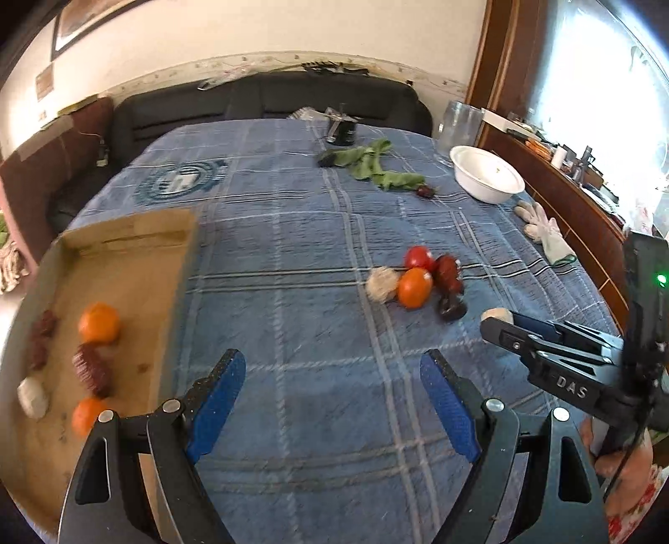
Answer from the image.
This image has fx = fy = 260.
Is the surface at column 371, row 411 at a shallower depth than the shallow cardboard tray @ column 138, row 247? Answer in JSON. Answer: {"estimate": true}
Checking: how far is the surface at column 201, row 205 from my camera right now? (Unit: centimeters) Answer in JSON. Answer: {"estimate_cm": 28.2}
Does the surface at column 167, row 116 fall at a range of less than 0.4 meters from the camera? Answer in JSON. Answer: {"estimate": false}
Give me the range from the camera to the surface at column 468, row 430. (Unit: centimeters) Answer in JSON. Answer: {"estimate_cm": 6.2}
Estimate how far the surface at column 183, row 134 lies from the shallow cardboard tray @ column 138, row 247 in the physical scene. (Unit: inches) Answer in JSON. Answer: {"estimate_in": 15.9}
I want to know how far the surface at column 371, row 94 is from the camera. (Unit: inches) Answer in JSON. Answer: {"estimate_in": 41.0}
